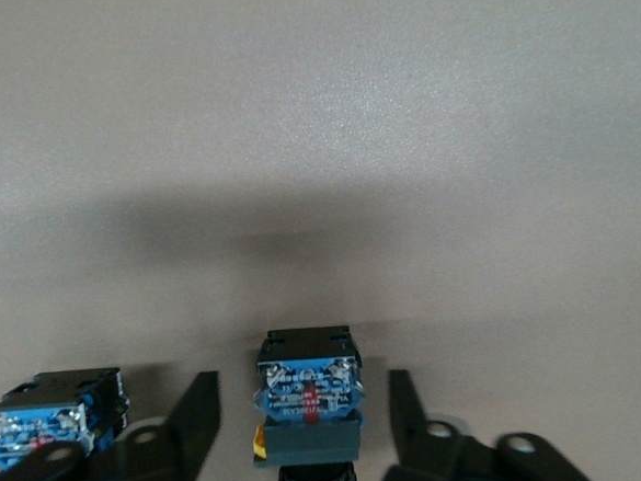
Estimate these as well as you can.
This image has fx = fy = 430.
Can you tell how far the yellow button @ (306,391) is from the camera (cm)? 15 cm.
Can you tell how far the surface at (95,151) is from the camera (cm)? 16 cm.
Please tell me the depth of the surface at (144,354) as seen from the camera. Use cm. 17 cm.
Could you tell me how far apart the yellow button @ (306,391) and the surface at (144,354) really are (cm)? 7 cm.
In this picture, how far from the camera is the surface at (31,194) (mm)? 159 mm.
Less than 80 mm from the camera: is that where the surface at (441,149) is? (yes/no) No.
